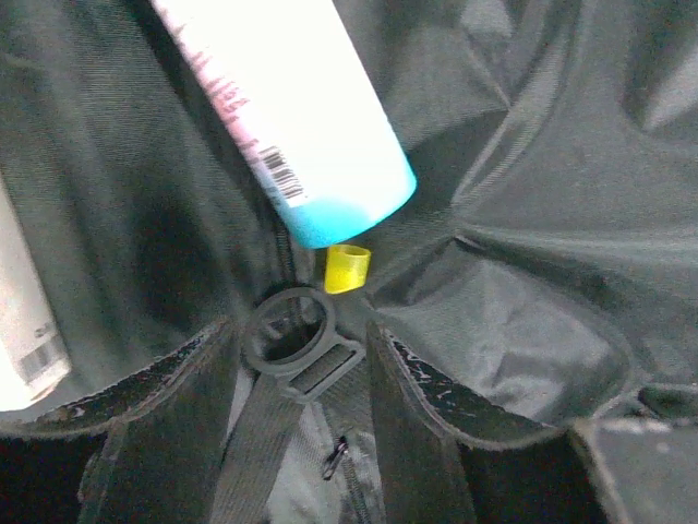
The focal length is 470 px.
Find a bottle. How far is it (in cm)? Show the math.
Pixel: (269, 55)
Opposite edges: (229, 132), (357, 57)
Apparent size = √((357 − 229)² + (132 − 57)²) = 148 px
Real size ≈ 4.3 cm
Depth = focal length × real size ÷ apparent size = 470 × 4.3 ÷ 148 = 13.7 cm
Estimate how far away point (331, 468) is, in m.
0.203
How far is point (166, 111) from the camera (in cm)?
15.0
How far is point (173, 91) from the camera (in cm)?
14.9
